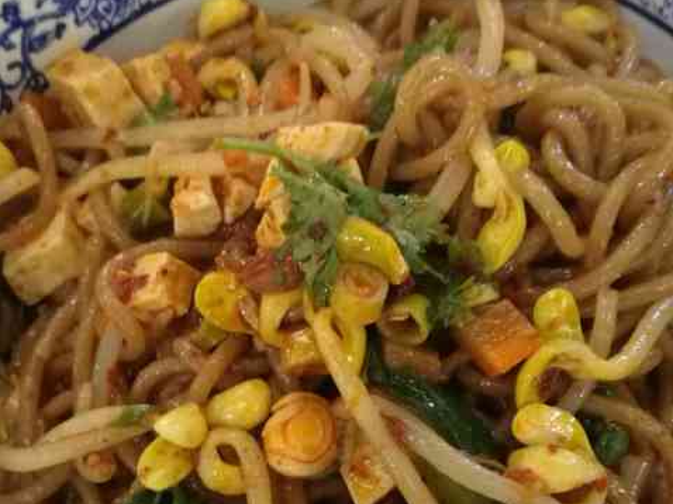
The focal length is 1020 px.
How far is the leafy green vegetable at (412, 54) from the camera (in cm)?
22.4
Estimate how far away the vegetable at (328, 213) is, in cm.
20.2
